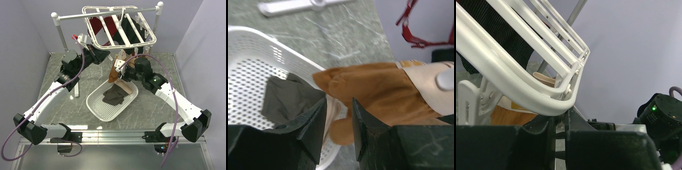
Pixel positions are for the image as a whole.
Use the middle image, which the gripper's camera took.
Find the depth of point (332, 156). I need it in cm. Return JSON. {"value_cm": 33.0}
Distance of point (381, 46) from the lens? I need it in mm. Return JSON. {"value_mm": 592}
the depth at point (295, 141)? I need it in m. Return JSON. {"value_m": 0.058}
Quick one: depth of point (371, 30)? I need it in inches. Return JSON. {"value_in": 23.0}
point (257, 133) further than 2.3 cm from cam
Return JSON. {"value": true}
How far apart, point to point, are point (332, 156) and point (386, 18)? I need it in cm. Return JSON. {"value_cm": 57.2}
